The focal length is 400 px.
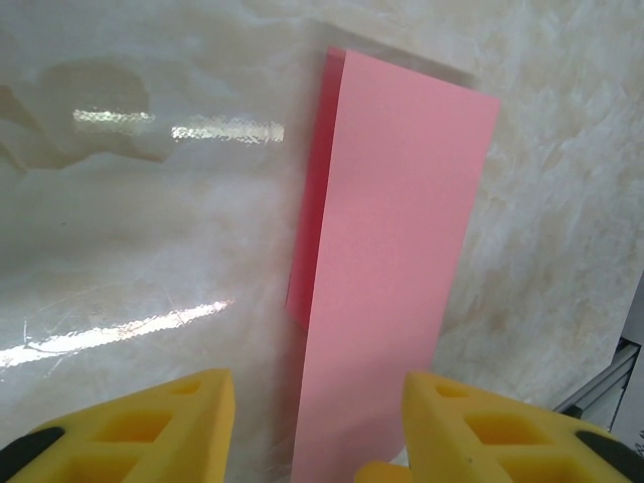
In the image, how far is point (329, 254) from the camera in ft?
0.479

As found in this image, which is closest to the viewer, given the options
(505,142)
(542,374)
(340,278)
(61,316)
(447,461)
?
(447,461)

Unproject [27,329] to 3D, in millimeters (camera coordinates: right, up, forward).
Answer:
(-81, -24, 110)

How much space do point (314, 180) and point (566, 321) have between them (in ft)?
1.101

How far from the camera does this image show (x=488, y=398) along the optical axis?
75 mm

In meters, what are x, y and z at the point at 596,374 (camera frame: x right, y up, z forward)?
(0.353, -0.163, 0.491)

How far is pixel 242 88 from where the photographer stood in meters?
0.125

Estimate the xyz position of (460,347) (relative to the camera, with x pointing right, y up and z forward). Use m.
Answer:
(0.096, -0.068, 0.260)

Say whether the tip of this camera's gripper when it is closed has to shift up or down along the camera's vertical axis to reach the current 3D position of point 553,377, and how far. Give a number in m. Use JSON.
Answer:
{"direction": "down", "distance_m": 0.100}

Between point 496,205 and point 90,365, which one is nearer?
point 90,365

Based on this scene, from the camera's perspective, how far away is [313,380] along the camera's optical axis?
162 mm

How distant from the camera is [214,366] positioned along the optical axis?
0.494 feet

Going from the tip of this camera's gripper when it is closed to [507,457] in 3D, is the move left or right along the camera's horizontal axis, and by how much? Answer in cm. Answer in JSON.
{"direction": "right", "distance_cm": 2.7}

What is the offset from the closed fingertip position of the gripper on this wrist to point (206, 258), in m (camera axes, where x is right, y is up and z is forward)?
(-0.038, 0.030, 0.042)

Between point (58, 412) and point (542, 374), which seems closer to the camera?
point (58, 412)

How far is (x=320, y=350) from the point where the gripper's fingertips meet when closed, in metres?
0.066

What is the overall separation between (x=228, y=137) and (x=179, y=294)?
55mm

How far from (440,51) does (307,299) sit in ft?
0.397

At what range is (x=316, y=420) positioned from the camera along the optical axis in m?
0.171

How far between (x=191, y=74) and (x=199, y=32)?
12 millimetres

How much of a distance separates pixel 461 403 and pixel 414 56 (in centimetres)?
14.1

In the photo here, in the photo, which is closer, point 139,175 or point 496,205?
point 139,175

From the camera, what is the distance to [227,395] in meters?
0.088

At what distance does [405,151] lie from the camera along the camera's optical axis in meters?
0.151

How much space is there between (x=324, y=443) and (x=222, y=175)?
12.9cm

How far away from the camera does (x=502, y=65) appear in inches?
7.89

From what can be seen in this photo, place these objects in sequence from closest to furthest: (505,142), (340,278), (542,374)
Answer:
(340,278)
(505,142)
(542,374)
